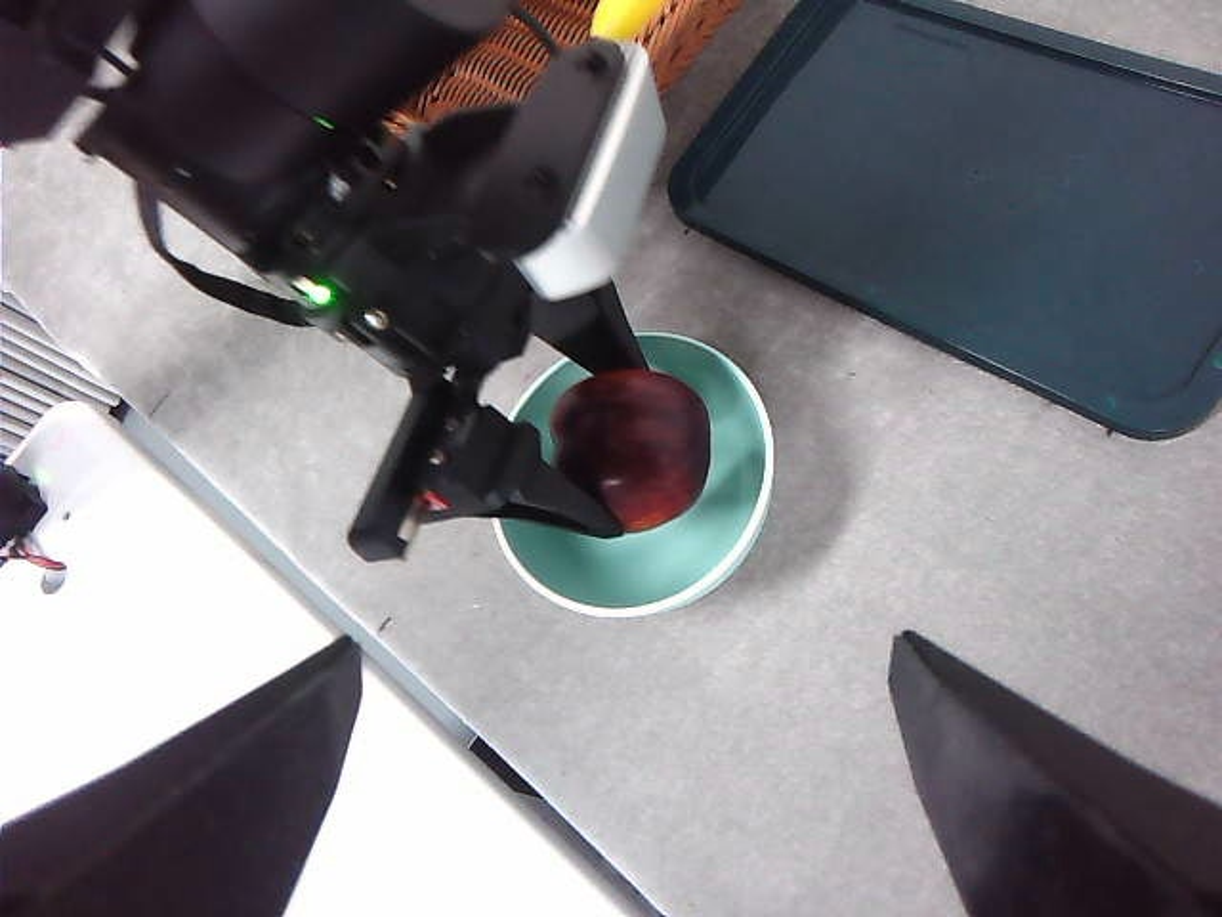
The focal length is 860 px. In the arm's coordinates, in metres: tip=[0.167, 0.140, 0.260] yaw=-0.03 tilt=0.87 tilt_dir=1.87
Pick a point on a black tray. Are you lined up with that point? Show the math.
Black tray: pixel (999, 182)
Where the gripper would land if lowered vertically: (847, 790)
Error right in the image ≈ 0.093 m
Error up in the image ≈ 0.255 m
Image right, in the arm's axes = (cos(yaw), sin(yaw)) = (cos(-0.03), sin(-0.03)) = (1.000, -0.030)
Image up, in the arm's axes = (-sin(yaw), cos(yaw)) = (0.030, 1.000)
Move = error right × image right + error up × image up = 0.093 × (1.000, -0.030) + 0.255 × (0.030, 1.000) = (0.101, 0.252) m
Goal = tip + move = (0.167, 0.140) + (0.101, 0.252) = (0.268, 0.392) m
Distance to move = √(0.101² + 0.252²) = 0.271 m
Lined up (within 0.02 m)? 0.271 ≥ 0.02, so no
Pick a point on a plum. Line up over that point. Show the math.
Plum: pixel (631, 428)
Where the gripper would land if lowered vertically: (847, 790)
Error right in the image ≈ -0.046 m
Error up in the image ≈ 0.105 m
Image right, in the arm's axes = (cos(yaw), sin(yaw)) = (cos(-0.03), sin(-0.03)) = (1.000, -0.030)
Image up, in the arm's axes = (-sin(yaw), cos(yaw)) = (0.030, 1.000)
Move = error right × image right + error up × image up = -0.046 × (1.000, -0.030) + 0.105 × (0.030, 1.000) = (-0.043, 0.106) m
Goal = tip + move = (0.167, 0.140) + (-0.043, 0.106) = (0.124, 0.246) m
Distance to move = √((-0.043)² + 0.106²) = 0.114 m
Lined up to begin with (within 0.02 m)? 0.114 ≥ 0.02, so no
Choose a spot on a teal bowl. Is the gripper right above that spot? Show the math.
Teal bowl: pixel (652, 572)
Where the gripper would land if lowered vertically: (847, 790)
Error right in the image ≈ -0.066 m
Error up in the image ≈ 0.082 m
Image right, in the arm's axes = (cos(yaw), sin(yaw)) = (cos(-0.03), sin(-0.03)) = (1.000, -0.030)
Image up, in the arm's axes = (-sin(yaw), cos(yaw)) = (0.030, 1.000)
Move = error right × image right + error up × image up = -0.066 × (1.000, -0.030) + 0.082 × (0.030, 1.000) = (-0.064, 0.084) m
Goal = tip + move = (0.167, 0.140) + (-0.064, 0.084) = (0.103, 0.224) m
Distance to move = √((-0.064)² + 0.084²) = 0.106 m
Lined up (within 0.02 m)? 0.106 ≥ 0.02, so no
